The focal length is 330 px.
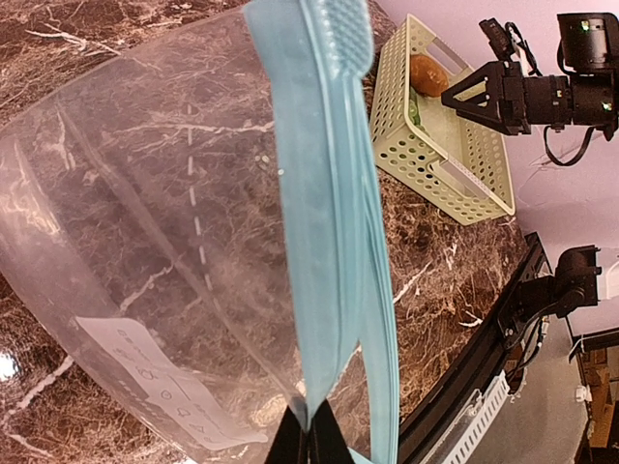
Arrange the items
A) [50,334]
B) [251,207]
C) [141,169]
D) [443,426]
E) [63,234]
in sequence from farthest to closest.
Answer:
[443,426] → [251,207] → [141,169] → [63,234] → [50,334]

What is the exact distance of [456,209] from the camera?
0.402 meters

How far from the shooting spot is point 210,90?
0.303 m

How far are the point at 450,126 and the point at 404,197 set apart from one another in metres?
0.225

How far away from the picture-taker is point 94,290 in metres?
0.201

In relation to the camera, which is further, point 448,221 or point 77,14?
point 448,221

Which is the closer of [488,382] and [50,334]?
[50,334]

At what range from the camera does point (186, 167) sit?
26.6cm

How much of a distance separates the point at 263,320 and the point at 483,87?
37.7 cm

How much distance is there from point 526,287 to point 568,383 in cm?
33.3

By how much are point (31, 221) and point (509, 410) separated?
60.2 centimetres

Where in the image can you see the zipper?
[334,222]

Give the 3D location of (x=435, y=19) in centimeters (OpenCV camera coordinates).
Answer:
(29.3, -46.4, 57.8)

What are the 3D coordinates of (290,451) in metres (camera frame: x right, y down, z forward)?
(-0.002, 0.049, 0.063)

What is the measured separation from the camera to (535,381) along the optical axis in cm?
43.0

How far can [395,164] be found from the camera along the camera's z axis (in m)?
0.366

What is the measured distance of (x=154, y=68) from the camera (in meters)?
0.279

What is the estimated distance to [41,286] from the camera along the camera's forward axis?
0.595ft
